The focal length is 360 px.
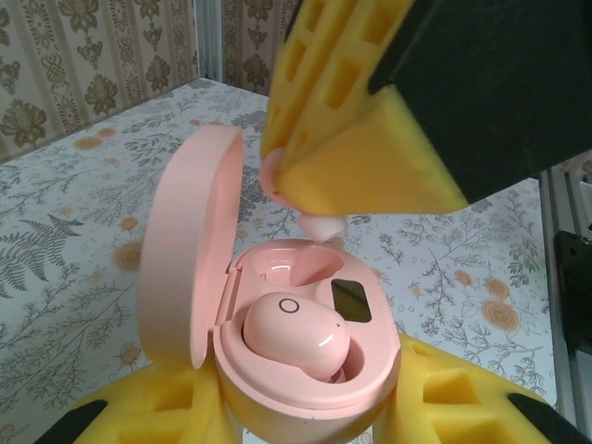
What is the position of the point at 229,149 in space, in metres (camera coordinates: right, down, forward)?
(-0.013, -0.014, 0.072)

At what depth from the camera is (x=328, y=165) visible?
72 millimetres

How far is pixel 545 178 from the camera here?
625mm

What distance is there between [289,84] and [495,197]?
56.3 cm

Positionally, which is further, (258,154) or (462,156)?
(258,154)

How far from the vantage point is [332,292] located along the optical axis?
88 mm

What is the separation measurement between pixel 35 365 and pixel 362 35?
1.173 ft

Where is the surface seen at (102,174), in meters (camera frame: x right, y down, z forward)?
(-0.268, -0.066, 0.502)

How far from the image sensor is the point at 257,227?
1.486ft

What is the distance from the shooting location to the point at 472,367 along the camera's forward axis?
69mm

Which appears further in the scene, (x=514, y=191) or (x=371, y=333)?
(x=514, y=191)

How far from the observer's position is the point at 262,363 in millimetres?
66

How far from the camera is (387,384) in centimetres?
6.7

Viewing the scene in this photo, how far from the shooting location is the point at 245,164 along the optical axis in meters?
0.56

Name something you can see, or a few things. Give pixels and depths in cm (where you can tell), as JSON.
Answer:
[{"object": "small dark display window", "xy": [350, 299]}, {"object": "pink charging case", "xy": [371, 367], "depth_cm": 6.8}, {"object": "empty socket", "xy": [277, 264], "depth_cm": 10.4}]

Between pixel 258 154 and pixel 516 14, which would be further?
pixel 258 154

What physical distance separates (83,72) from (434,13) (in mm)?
695

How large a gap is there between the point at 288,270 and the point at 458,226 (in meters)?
0.45
